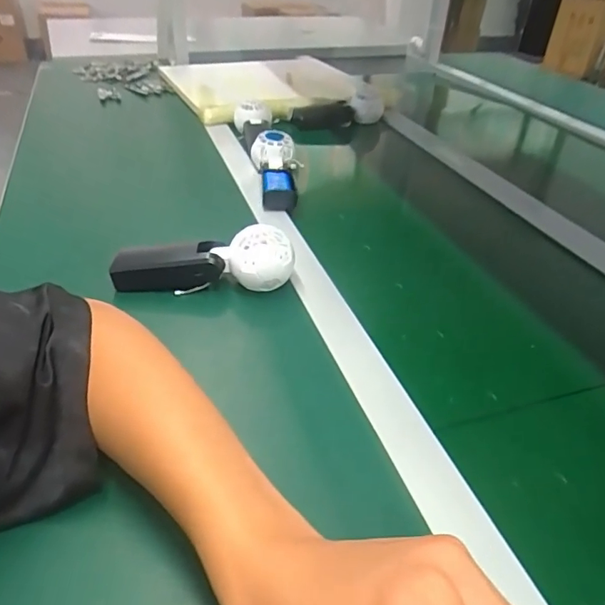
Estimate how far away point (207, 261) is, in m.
0.45
